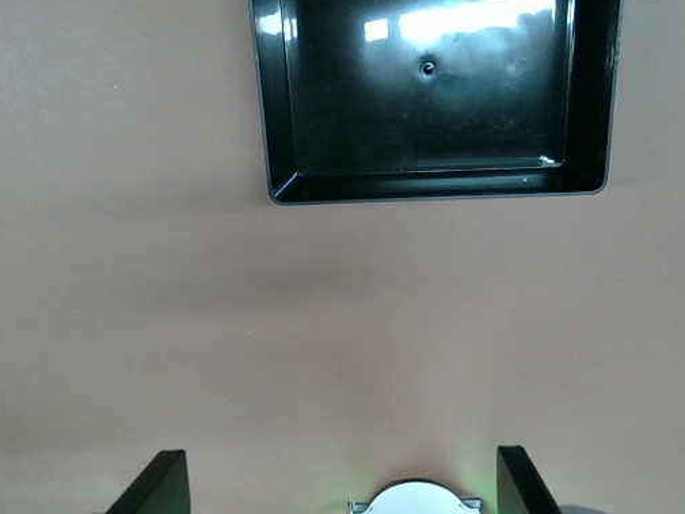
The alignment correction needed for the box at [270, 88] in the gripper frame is 9 cm to the left and 19 cm up.
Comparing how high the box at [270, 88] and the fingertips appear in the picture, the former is higher.
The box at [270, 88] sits 44 cm from the gripper's fingertips.
